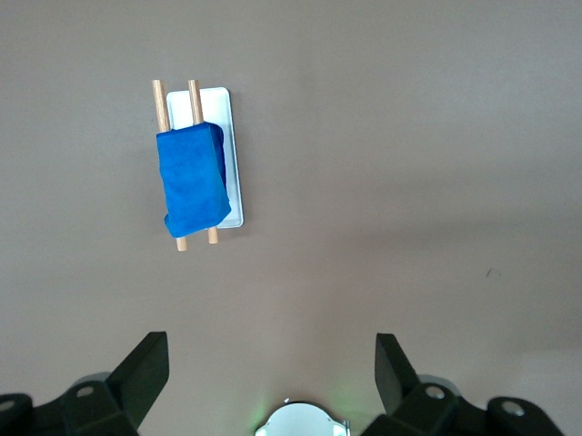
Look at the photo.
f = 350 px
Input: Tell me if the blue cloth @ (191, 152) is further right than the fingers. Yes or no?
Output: No.
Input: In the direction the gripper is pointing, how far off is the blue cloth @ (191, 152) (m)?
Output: It's 0.347 m.
